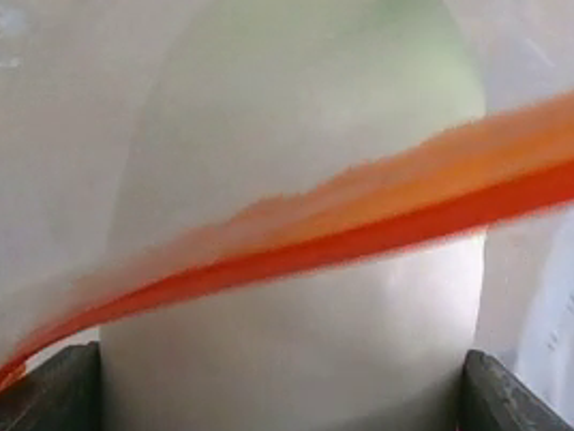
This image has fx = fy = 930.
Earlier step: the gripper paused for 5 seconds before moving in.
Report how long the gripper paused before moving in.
The gripper paused for 5 seconds.

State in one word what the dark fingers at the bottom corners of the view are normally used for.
Gripping

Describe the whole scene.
A large, smooth, whitish object with a green tint near its top fills the middle of the view. A blurry orange-red strip runs diagonally in front of it, and dark gripper fingers show at the bottom corners. The background is pale and out of focus.

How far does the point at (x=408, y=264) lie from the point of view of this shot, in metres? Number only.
0.121

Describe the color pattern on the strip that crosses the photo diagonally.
The strip shades from a lighter, translucent orange along its upper part to a deeper red-orange along its lower part.

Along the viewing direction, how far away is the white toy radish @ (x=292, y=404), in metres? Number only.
0.121

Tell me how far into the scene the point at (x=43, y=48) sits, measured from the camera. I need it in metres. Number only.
0.269

